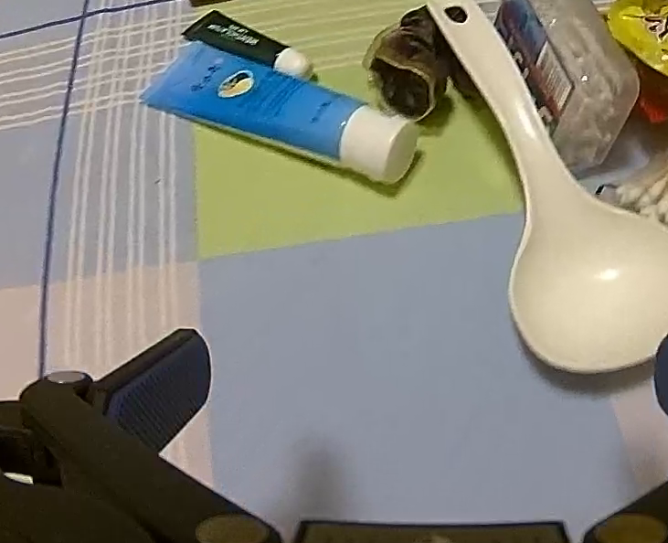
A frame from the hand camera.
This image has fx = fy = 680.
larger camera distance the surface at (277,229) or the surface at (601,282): the surface at (277,229)
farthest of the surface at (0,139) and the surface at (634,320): the surface at (0,139)
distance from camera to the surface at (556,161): 25 cm
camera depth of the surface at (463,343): 25 cm
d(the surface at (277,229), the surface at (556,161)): 12 cm
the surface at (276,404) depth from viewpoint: 25 cm
